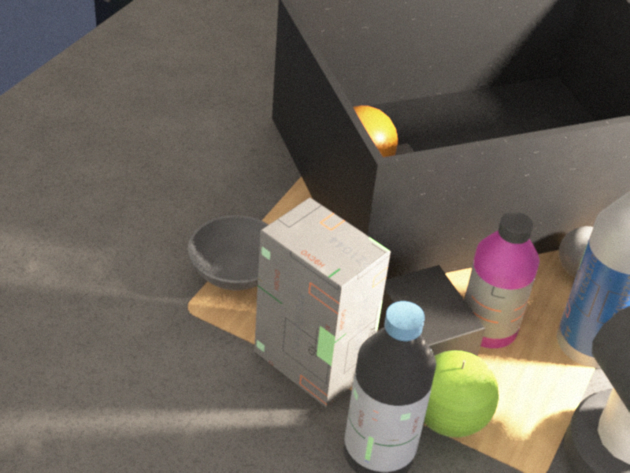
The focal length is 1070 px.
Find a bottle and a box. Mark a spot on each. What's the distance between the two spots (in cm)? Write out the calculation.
Bottle: pixel (390, 394), depth ≈ 86.0 cm
Box: pixel (317, 298), depth ≈ 91.6 cm
Gap in the image plane ≈ 9.4 cm
Depth gap = 91.6 - 86.0 = 5.6 cm
Straight-line distance = sqrt(gap in the image plane^2 + depth gap^2) = sqrt(9.4^2 + 5.6^2) = 10.9 cm
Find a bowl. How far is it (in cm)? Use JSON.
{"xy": [227, 251], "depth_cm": 112.8}
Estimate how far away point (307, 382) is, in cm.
99.7
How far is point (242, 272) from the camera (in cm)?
110.9
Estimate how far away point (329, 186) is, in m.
1.139
